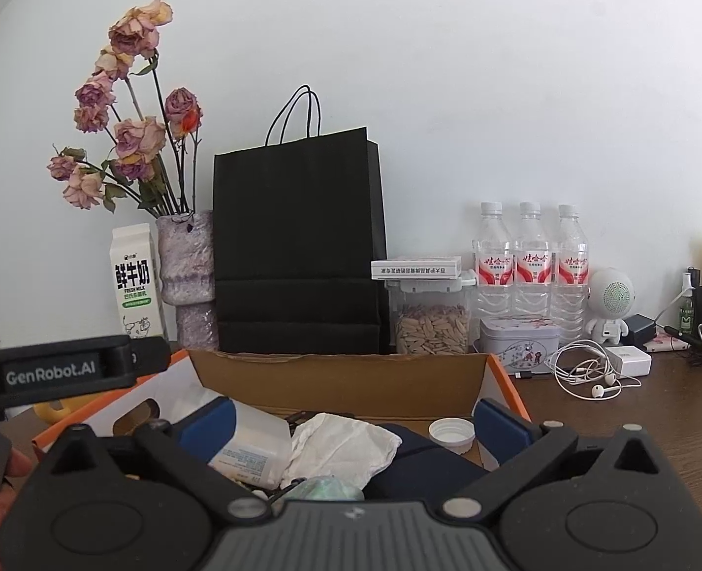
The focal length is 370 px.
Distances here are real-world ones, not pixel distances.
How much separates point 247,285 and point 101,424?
32.0 centimetres

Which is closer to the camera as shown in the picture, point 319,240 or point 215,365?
point 215,365

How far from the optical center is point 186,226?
0.529 meters

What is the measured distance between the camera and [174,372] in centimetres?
34.8

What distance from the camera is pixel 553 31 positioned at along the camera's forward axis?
1.499 feet

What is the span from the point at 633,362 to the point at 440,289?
0.282m

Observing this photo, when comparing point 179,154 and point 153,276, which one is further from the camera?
point 153,276

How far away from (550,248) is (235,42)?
2.247ft

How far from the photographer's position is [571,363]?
0.425 m

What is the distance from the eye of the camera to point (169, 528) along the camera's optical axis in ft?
0.142

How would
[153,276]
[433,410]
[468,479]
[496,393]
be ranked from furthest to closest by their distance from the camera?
[153,276]
[433,410]
[496,393]
[468,479]

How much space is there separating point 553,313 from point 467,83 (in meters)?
0.391

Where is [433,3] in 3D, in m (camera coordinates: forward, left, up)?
(0.497, -0.143, 0.506)

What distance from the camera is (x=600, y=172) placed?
0.482 meters

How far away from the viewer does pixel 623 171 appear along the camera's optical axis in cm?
46.9

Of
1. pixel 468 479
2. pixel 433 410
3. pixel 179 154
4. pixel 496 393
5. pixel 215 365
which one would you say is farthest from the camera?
pixel 179 154

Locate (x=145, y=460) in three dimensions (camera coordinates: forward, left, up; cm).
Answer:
(7.1, 5.0, -4.1)

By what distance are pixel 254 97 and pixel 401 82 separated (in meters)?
0.265

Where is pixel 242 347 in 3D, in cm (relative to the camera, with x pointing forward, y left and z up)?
(54.5, 16.7, -9.4)

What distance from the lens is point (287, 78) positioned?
1.892 ft

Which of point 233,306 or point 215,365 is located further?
point 233,306

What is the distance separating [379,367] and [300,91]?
49.2 cm

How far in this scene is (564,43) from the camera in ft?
1.495
